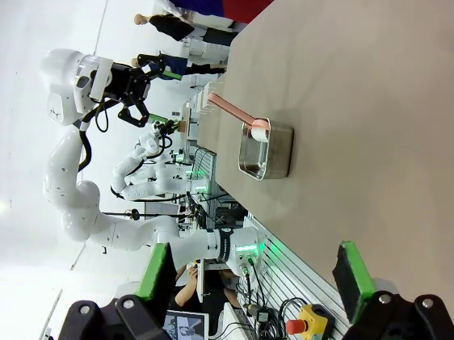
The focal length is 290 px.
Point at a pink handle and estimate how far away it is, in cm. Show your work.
Position in the image: (216, 99)
Edges: (208, 94), (252, 123)
Apparent size = √((252 - 208)² + (123 - 94)²) = 53 px
True size ≈ 11.0 cm
Distance = focal length × true size / apparent size = 290 × 11.0 / 53 = 60.2 cm
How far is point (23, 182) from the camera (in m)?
3.379
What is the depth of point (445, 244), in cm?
25.0
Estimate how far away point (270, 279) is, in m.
0.975
